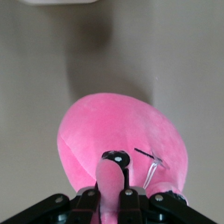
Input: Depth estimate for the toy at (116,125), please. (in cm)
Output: 19.4
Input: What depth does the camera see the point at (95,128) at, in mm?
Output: 197
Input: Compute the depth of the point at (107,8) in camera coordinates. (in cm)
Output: 37.4
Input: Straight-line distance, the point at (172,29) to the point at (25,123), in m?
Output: 0.399
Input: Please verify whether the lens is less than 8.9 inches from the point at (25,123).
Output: no
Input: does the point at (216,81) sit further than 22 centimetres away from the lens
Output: yes
